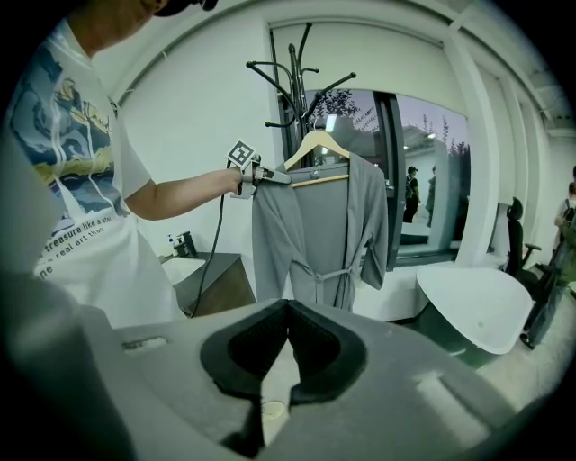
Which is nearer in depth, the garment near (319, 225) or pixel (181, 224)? garment near (319, 225)
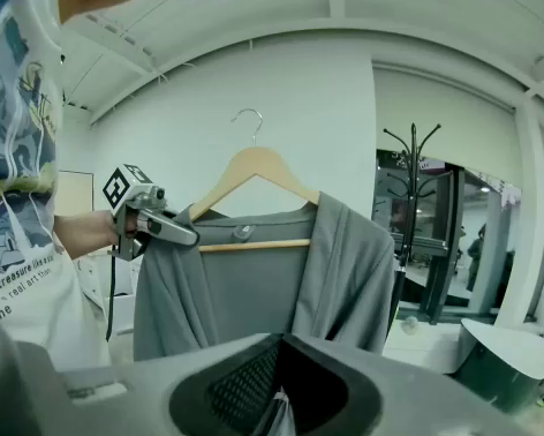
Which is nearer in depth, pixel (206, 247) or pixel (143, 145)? pixel (206, 247)
